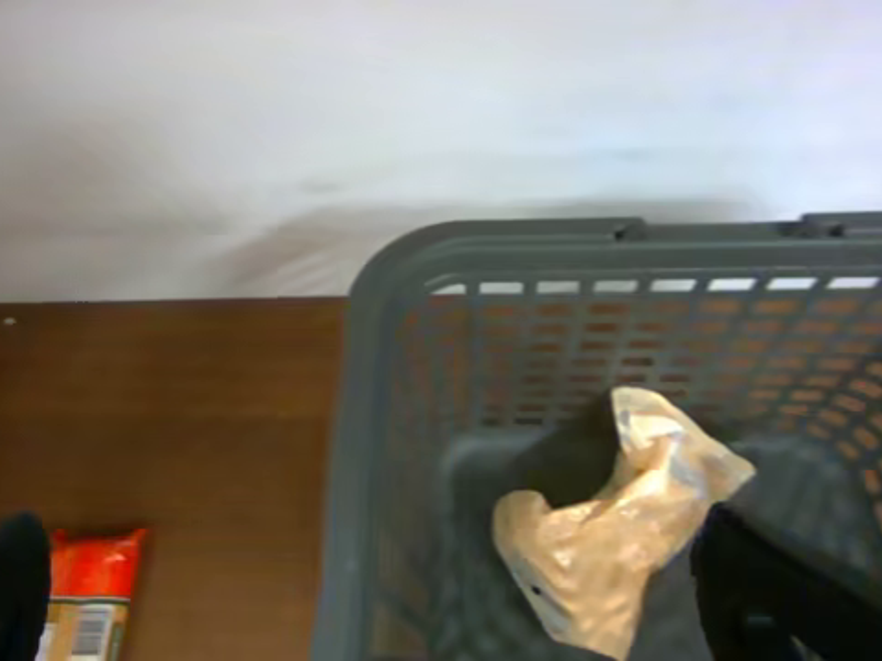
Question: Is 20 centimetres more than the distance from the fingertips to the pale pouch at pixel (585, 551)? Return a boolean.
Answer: false

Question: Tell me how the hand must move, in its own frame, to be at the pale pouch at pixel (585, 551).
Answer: 14.1 centimetres right / 27.2 centimetres down / 25.7 centimetres forward

